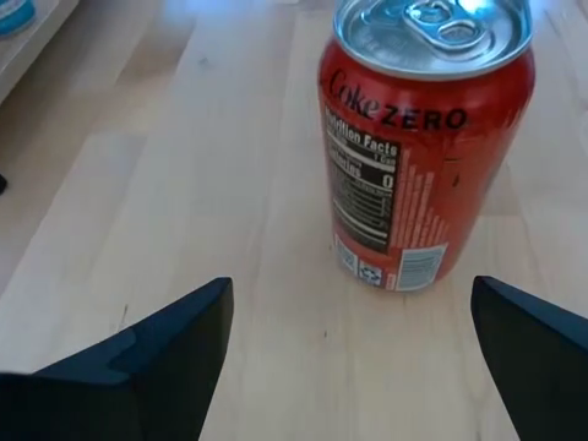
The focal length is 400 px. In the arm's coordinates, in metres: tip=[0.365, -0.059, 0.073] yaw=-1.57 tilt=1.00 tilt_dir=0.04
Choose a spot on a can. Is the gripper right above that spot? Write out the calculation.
Can: at (428, 135)
Going straight down, the gripper lands at: (343, 381)
Gap right in the image ≈ 0.025 m
Gap up in the image ≈ 0.034 m
Image right, in the arm's axes = (cos(yaw), sin(yaw)) = (cos(-1.57), sin(-1.57)) = (0.001, -1.000)
Image up, in the arm's axes = (-sin(yaw), cos(yaw)) = (1.000, 0.001)
Move = gap right × image right + gap up × image up = 0.025 × (0.001, -1.000) + 0.034 × (1.000, 0.001) = (0.034, -0.025) m
Target = tip + move = (0.365, -0.059) + (0.034, -0.025) = (0.399, -0.084) m
Length of the move = √(0.034² + (-0.025)²) = 0.042 m
Lined up (within 0.02 m)? 0.042 ≥ 0.02, so no
